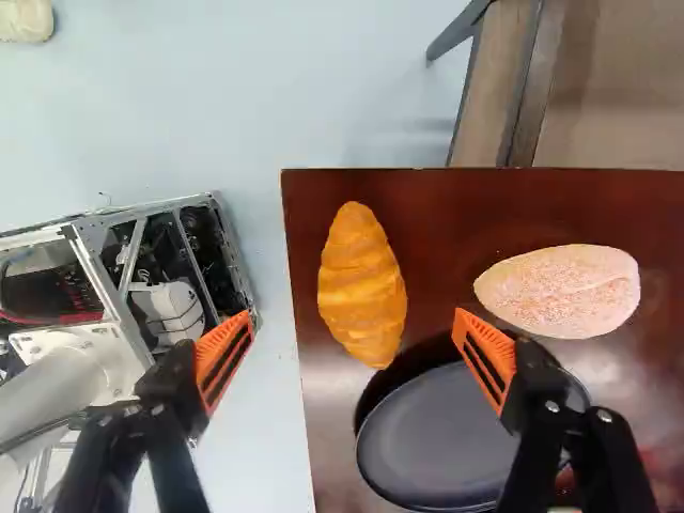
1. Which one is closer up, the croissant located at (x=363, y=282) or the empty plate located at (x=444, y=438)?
The croissant.
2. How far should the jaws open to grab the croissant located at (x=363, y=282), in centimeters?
6 centimeters.
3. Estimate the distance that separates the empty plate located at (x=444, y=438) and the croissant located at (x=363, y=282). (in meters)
0.24 meters.
